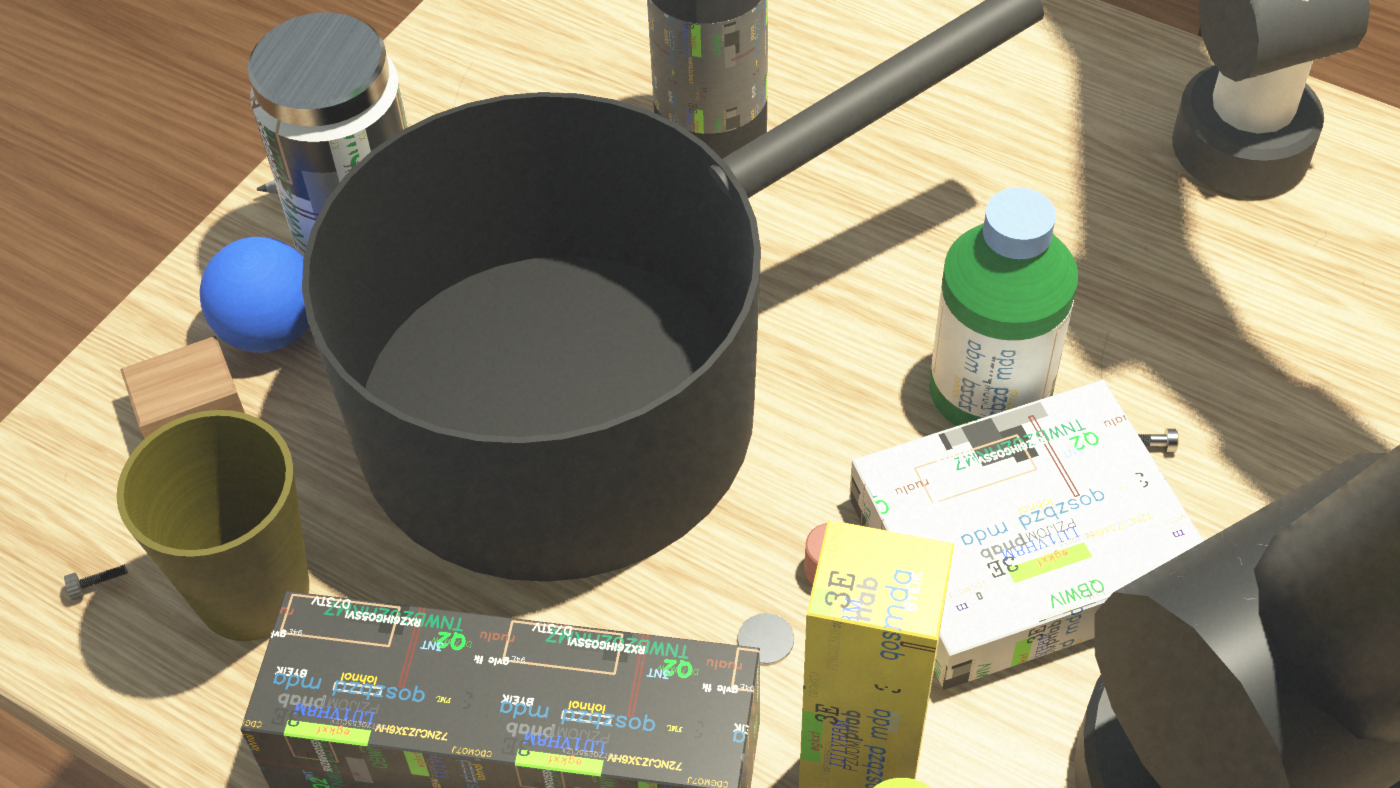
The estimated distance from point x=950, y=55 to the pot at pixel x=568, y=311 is twenty-three centimetres.
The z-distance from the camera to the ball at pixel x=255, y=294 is eighty-eight centimetres.
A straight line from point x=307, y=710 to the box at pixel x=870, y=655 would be twenty-three centimetres long.
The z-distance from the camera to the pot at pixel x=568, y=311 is ninety-two centimetres.
